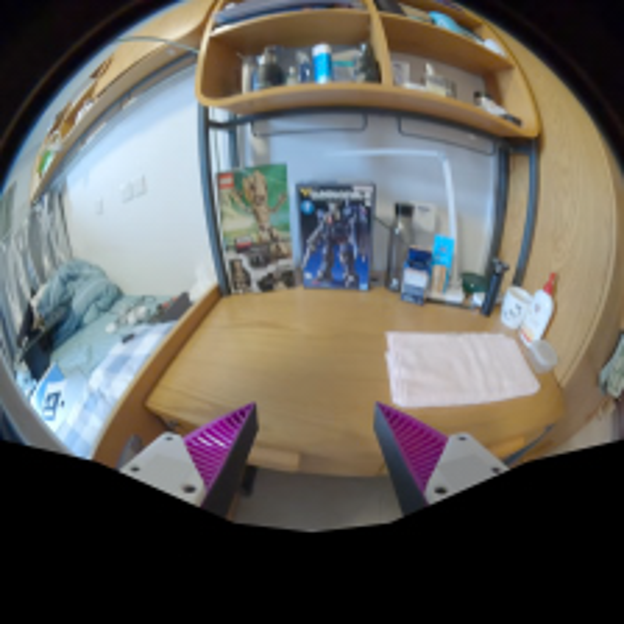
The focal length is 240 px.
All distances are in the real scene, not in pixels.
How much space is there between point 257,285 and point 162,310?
0.518m

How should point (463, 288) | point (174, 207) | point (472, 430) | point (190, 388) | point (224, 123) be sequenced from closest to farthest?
point (472, 430) < point (190, 388) < point (224, 123) < point (463, 288) < point (174, 207)

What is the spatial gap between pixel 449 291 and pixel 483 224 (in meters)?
0.315

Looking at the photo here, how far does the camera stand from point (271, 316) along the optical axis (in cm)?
61.2

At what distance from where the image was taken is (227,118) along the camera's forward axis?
55.4 cm

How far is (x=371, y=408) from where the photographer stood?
375 mm

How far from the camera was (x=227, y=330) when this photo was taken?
0.572 metres

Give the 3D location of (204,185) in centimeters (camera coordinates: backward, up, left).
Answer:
(-52.3, 32.5, 27.8)

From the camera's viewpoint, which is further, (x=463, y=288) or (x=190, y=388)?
(x=463, y=288)

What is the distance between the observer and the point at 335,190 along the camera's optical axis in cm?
53.5

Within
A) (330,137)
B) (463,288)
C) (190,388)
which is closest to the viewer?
(190,388)

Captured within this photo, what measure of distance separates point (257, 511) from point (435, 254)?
119.9 cm

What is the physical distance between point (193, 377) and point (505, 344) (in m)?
0.726

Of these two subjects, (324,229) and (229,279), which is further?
(229,279)

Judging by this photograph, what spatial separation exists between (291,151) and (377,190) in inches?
11.81

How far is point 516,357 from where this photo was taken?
413 mm

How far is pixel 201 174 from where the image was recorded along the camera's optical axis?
1.655ft

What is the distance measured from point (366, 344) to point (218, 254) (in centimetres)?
46.1

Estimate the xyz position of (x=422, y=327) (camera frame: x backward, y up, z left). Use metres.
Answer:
(-0.543, -0.038, -0.262)

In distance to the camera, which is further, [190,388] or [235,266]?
[235,266]

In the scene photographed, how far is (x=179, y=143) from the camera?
0.640m

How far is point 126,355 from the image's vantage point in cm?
54.6

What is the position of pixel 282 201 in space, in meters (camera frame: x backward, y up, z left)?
(-0.599, 0.290, 0.079)
